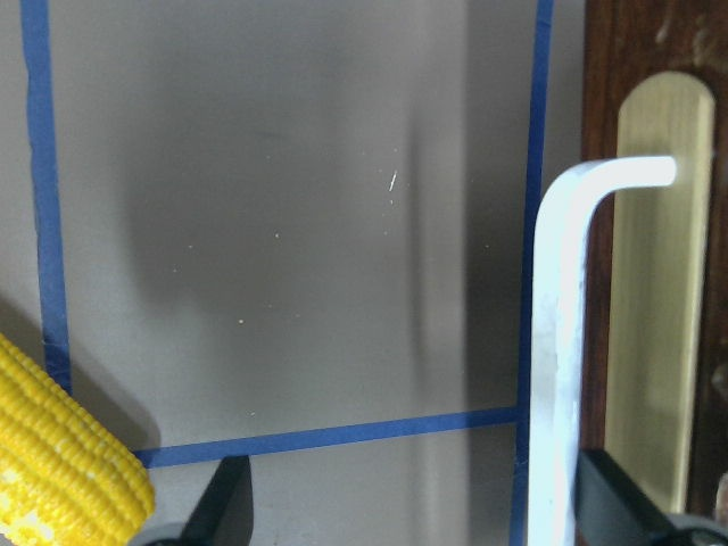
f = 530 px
- How far away from the viewer does the white handle at column 563, row 342 sit?
- Depth: 13.3 cm.
- how much do we translate the arm in the plane normal to the approach direction to target the white handle at column 563, row 342
- I'd say 3.7 cm to the right and 4.3 cm up.
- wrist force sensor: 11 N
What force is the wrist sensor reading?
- The wrist force sensor reads 11 N.
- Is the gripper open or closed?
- It's open.
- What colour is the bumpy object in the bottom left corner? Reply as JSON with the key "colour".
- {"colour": "yellow"}
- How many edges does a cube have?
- Twelve edges.
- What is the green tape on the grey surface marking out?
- The tape is blue, not green; it marks straight-edged lines.
